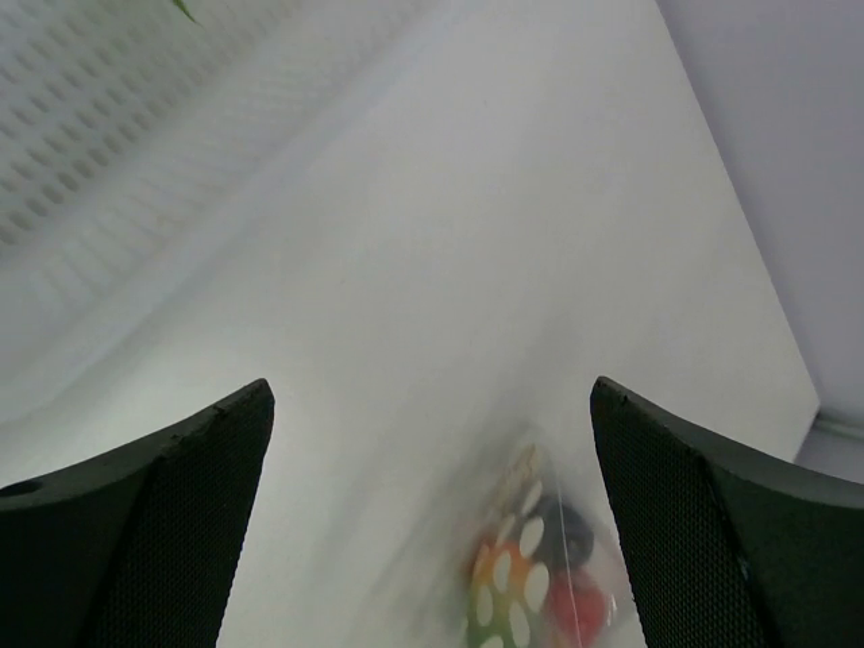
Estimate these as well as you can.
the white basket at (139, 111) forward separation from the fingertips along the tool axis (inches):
7
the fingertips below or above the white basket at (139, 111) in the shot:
below
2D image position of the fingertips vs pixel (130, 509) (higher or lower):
higher
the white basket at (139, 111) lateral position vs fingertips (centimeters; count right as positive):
-15
